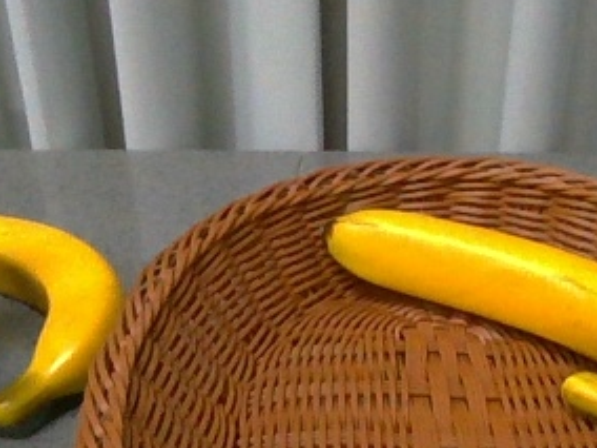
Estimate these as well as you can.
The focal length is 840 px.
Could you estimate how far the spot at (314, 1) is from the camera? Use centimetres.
61.0 centimetres
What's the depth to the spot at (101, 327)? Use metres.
0.372 metres
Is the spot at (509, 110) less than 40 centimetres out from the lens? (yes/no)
No
